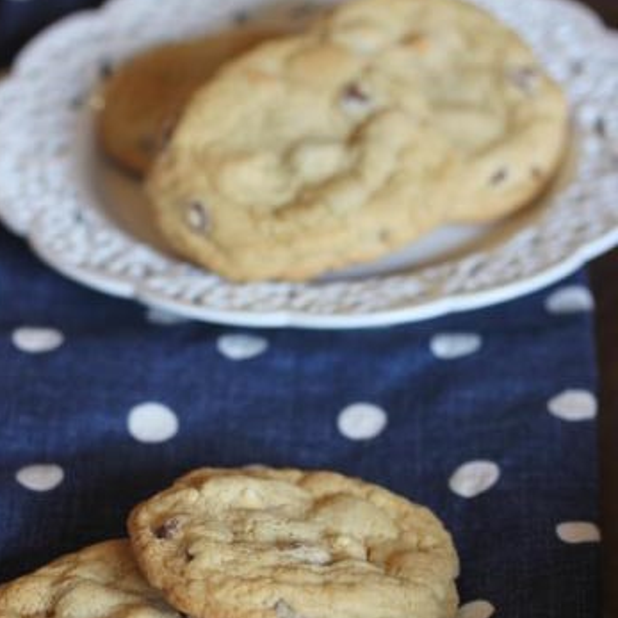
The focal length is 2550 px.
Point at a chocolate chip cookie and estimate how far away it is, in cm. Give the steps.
Pixel: (300, 558)
Edge pixels: (129, 526), (453, 586)
Apparent size = √((453 − 129)² + (586 − 526)²) = 330 px
Actual size ≈ 8.0 cm
Depth = focal length × actual size ÷ apparent size = 2550 × 8.0 ÷ 330 = 61.8 cm
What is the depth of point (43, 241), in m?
0.768
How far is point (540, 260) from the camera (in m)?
0.745
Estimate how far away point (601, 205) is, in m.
0.769
